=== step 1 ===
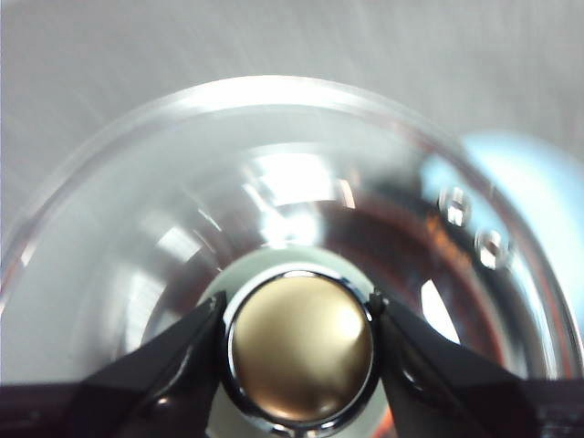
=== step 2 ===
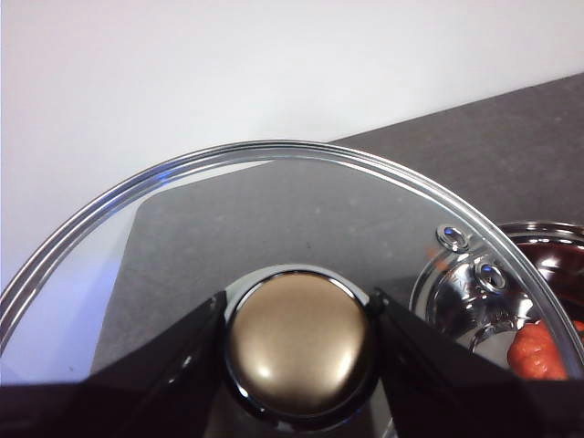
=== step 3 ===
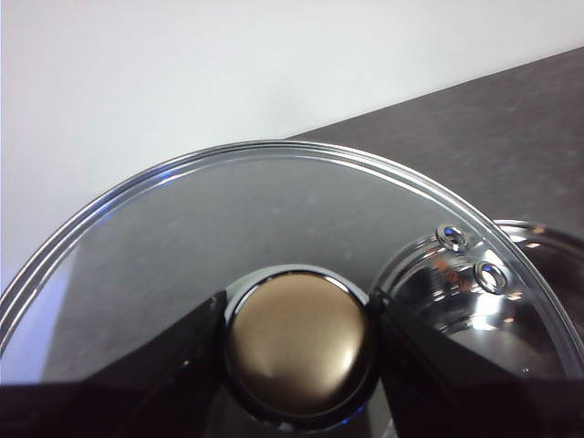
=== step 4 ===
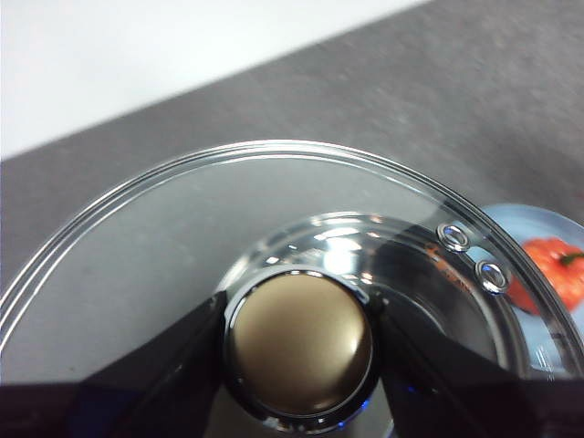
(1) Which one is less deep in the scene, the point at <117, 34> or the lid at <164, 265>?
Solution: The lid at <164, 265>.
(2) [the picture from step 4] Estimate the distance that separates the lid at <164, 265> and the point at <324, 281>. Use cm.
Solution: 8.9 cm.
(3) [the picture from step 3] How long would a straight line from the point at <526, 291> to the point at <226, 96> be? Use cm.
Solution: 66.8 cm.
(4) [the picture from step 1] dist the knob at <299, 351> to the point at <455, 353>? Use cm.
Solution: 3.6 cm.
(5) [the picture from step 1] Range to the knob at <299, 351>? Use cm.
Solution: 10.2 cm.
